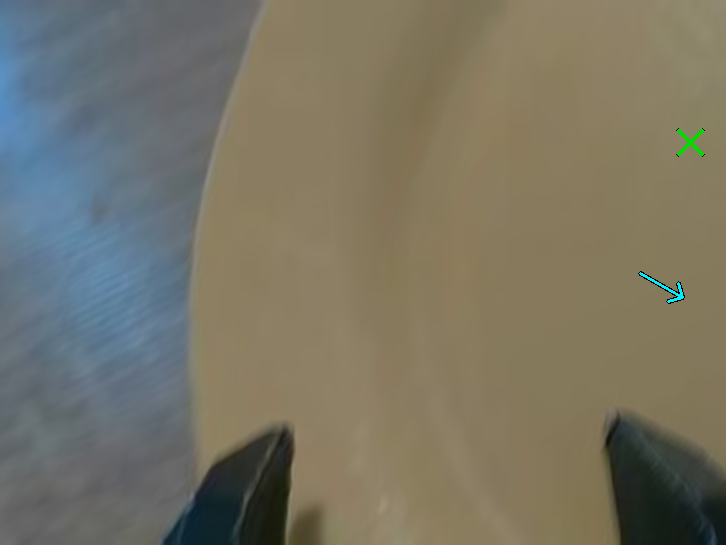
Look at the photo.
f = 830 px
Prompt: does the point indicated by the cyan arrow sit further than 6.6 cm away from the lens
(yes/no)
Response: yes

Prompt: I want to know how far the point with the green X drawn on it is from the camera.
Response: 12.8 cm

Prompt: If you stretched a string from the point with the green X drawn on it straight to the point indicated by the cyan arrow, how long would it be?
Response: 2.6 cm

